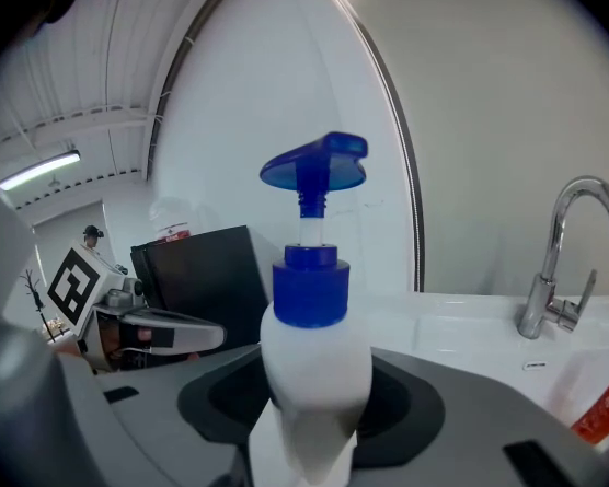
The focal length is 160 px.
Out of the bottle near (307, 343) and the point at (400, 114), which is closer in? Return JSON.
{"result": "bottle near (307, 343)"}

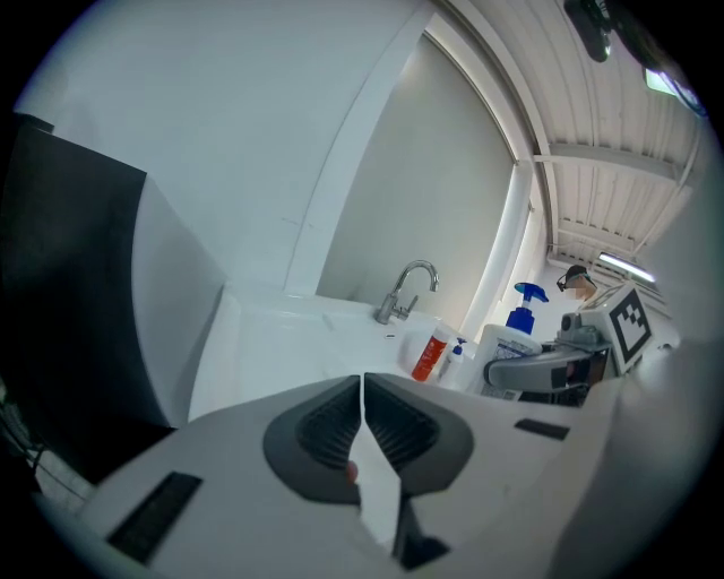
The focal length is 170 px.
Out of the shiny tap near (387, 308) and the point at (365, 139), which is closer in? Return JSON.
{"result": "point at (365, 139)"}

